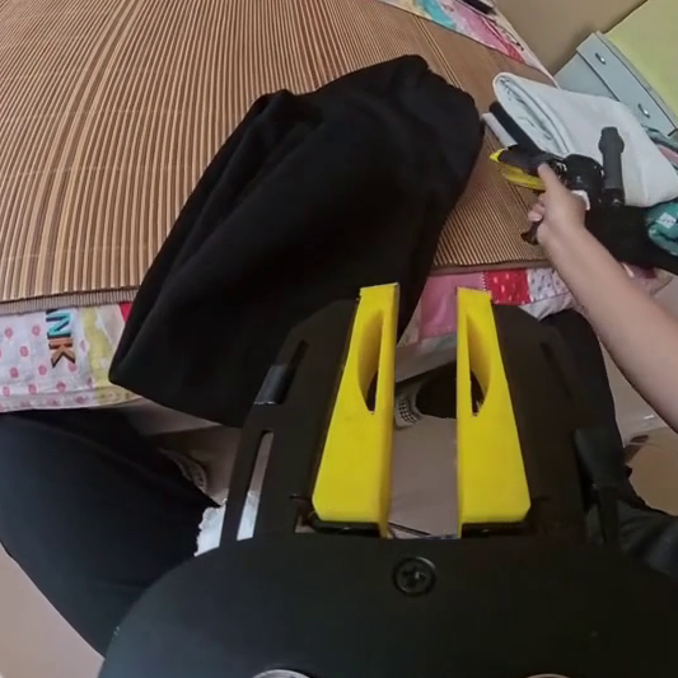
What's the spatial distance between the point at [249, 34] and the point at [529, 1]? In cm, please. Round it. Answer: 194
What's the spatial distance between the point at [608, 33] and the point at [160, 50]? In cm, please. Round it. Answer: 266
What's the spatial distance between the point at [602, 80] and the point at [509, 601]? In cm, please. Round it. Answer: 261
